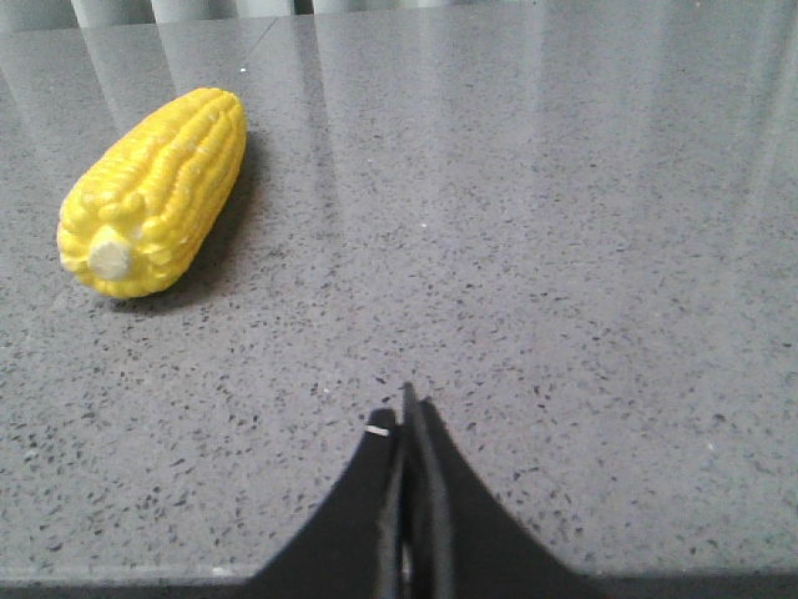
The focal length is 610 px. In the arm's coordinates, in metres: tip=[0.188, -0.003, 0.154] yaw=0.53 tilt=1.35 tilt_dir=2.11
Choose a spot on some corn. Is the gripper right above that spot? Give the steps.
Corn: at (140, 212)
Spot straight below the gripper: (428, 587)
Error right in the image ≈ -0.092 m
Error up in the image ≈ 0.114 m
Image right, in the arm's axes = (cos(yaw), sin(yaw)) = (cos(0.53), sin(0.53)) = (0.863, 0.506)
Image up, in the arm's axes = (-sin(yaw), cos(yaw)) = (-0.506, 0.863)
Move = error right · image right + error up · image up = -0.092 · (0.863, 0.506) + 0.114 · (-0.506, 0.863) = (-0.137, 0.052) m
Target = tip + move = (0.188, -0.003) + (-0.137, 0.052) = (0.051, 0.049) m
Length of the move = √((-0.137)² + 0.052²) = 0.147 m
Lined up (within 0.02 m)? 0.147 ≥ 0.02, so no
